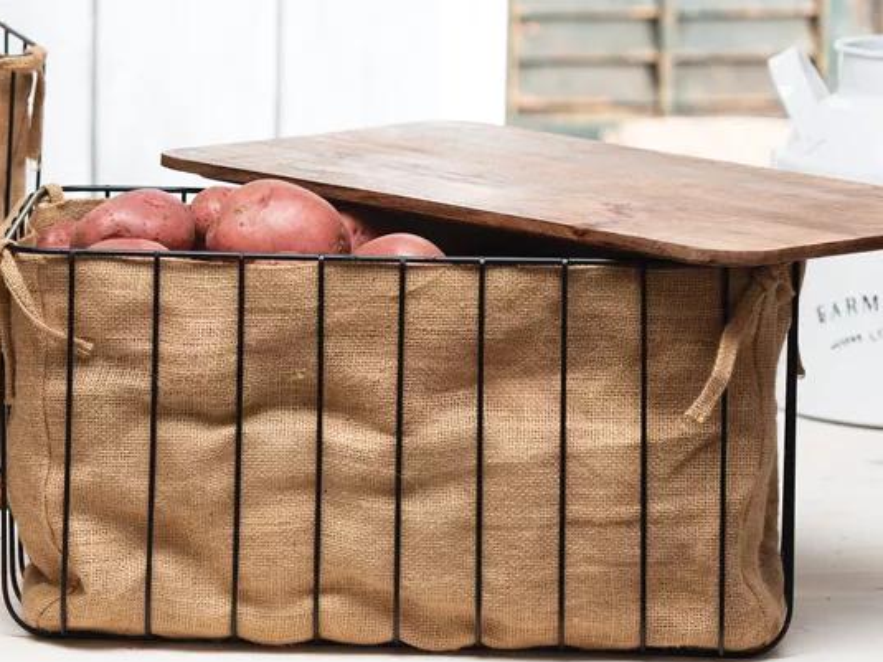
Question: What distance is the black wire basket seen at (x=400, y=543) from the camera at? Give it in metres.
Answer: The depth at the black wire basket seen at (x=400, y=543) is 1.74 metres.

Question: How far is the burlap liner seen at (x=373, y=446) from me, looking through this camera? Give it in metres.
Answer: Along the camera's viewing axis, the burlap liner seen at (x=373, y=446) is 1.74 metres out.

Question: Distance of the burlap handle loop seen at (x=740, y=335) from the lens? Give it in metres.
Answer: The depth of the burlap handle loop seen at (x=740, y=335) is 1.71 metres.

